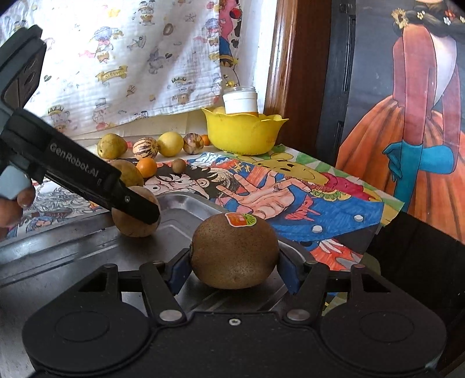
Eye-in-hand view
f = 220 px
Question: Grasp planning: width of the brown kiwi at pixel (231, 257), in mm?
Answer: 52 mm

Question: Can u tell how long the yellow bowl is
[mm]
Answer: 167 mm

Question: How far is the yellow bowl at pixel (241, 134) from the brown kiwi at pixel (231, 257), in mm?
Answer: 390 mm

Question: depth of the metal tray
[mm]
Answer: 138 mm

